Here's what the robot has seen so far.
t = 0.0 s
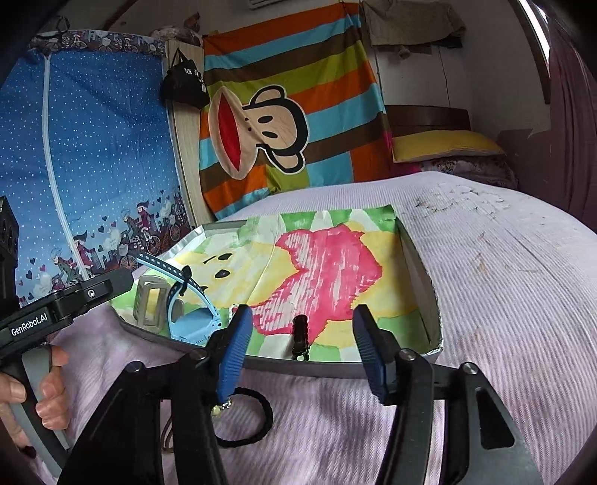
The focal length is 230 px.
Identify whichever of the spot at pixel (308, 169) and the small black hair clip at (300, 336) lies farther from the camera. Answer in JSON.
{"value": "spot at pixel (308, 169)"}
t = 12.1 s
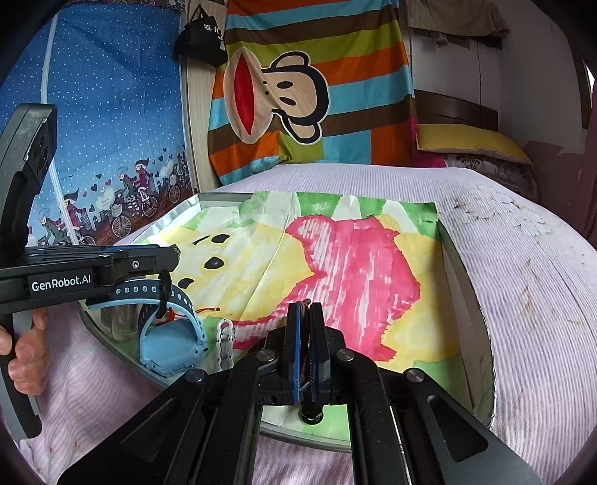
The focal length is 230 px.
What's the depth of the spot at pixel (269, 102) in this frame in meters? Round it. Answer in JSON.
{"value_m": 1.1}
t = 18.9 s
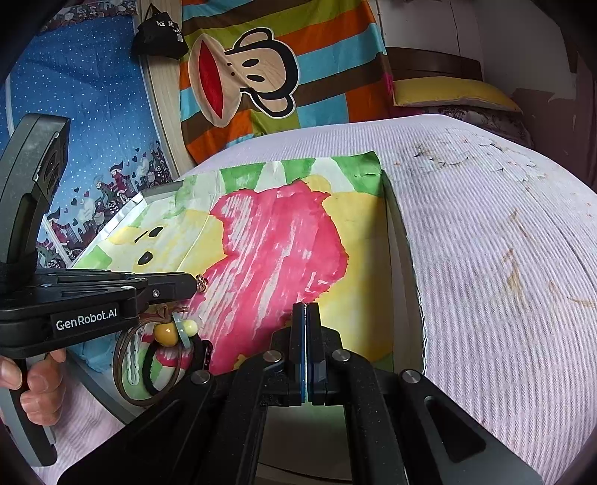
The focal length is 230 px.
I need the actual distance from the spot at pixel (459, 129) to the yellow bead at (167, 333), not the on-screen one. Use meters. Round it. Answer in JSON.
{"value_m": 0.4}
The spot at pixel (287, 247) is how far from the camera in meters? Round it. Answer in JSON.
{"value_m": 0.2}
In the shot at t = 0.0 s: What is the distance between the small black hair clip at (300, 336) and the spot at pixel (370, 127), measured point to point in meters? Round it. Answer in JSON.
{"value_m": 1.4}
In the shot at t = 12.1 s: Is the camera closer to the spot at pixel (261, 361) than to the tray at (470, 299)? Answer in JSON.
{"value": true}
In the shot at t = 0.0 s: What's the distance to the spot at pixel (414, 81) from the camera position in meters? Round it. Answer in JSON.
{"value_m": 1.2}
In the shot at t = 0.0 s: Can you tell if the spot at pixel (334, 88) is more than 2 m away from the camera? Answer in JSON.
{"value": false}
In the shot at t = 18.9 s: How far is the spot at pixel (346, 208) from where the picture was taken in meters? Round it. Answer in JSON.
{"value_m": 0.2}
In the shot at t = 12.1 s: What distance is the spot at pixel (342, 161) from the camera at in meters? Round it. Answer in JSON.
{"value_m": 1.3}
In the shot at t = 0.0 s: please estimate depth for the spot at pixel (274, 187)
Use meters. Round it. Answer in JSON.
{"value_m": 1.3}
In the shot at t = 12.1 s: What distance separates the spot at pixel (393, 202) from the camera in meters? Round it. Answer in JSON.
{"value_m": 0.3}
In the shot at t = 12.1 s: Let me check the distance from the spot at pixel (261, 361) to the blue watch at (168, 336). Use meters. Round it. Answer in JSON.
{"value_m": 0.1}
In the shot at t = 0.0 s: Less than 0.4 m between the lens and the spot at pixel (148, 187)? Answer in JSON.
{"value": false}
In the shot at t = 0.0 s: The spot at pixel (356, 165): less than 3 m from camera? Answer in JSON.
{"value": true}
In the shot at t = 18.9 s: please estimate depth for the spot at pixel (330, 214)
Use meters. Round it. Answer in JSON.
{"value_m": 0.2}
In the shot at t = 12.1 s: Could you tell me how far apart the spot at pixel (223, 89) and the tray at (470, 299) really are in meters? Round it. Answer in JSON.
{"value_m": 1.6}
